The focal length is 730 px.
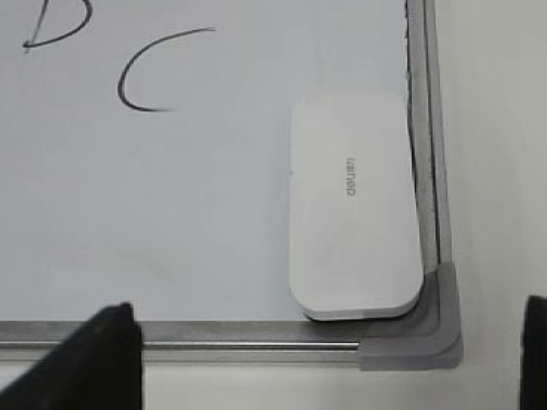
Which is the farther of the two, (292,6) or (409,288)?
(292,6)

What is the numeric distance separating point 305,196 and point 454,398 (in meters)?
0.120

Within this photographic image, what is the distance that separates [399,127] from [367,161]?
1.01 inches

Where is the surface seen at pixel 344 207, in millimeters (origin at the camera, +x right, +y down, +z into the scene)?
(35, 1, 358)

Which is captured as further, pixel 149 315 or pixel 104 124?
pixel 104 124

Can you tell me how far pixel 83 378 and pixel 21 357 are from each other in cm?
27.9

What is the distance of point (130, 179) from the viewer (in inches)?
16.07

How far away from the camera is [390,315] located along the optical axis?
323 millimetres

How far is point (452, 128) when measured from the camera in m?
0.402

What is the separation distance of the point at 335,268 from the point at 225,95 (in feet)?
0.484

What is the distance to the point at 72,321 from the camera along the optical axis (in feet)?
1.191

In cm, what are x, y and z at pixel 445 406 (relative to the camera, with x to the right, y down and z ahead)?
(7.6, 8.9, 31.7)

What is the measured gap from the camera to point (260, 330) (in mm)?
341

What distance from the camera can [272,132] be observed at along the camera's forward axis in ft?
1.356

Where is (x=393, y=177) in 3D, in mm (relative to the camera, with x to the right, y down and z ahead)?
(60, -14, 361)

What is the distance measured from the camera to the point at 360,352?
324 millimetres

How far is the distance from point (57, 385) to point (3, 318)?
29.7 cm

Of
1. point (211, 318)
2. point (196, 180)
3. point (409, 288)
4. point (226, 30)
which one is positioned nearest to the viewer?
point (409, 288)

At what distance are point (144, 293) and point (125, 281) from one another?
0.013m

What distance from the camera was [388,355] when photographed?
1.054 ft

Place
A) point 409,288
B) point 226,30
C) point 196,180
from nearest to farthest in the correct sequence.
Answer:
point 409,288 < point 196,180 < point 226,30

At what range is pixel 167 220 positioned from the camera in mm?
389

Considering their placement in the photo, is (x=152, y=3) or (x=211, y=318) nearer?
(x=211, y=318)
